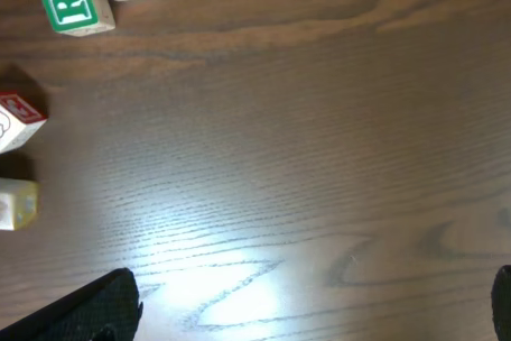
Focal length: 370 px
**whats the distance gripper tips -> the block at [2, 122]
Answer in inches. Digits only.**
10.5

